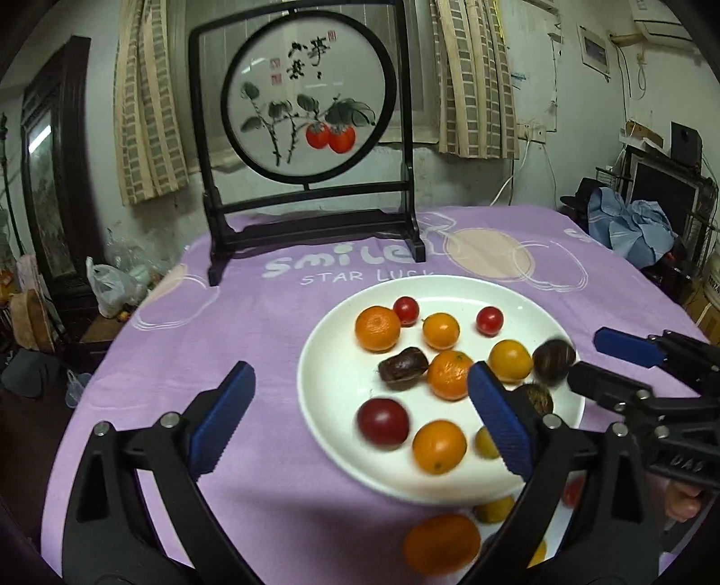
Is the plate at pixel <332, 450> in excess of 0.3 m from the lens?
no
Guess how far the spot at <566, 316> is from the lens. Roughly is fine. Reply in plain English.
Around 0.28 m.
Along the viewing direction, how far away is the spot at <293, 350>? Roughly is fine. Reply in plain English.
Approximately 0.28 m.
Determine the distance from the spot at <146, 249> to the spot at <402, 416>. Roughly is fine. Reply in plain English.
About 1.39 m, straight-line.
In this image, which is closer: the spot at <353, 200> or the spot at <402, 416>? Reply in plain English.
The spot at <402, 416> is nearer the lens.
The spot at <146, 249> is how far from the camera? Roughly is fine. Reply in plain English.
1.03 m, roughly.
